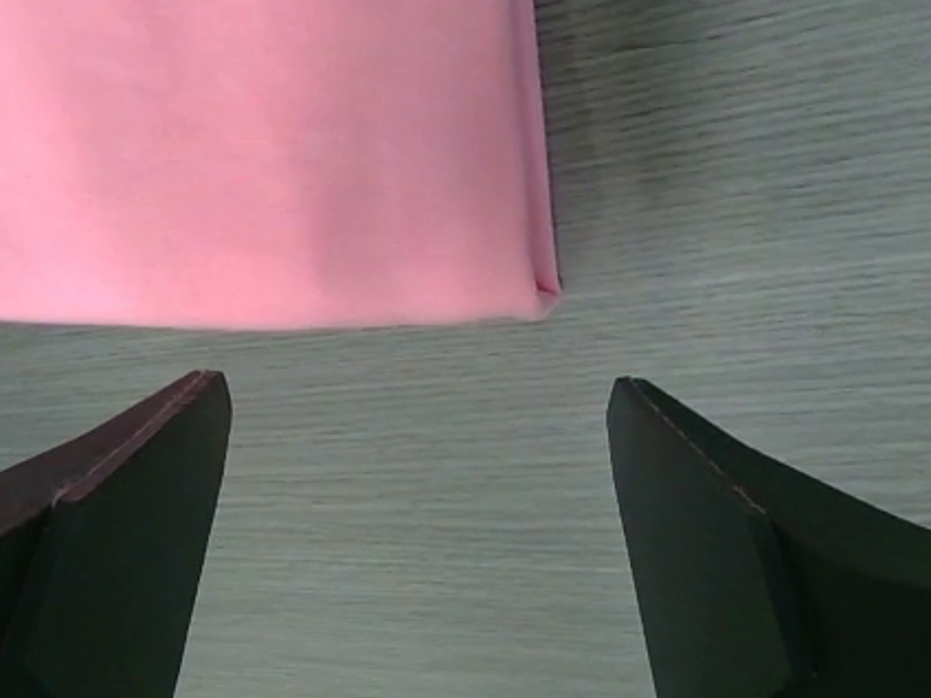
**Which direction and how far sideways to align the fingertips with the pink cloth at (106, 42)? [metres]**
Estimate: 0.069 meters to the left.

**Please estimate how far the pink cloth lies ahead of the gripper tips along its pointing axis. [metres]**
Close to 0.080 meters.

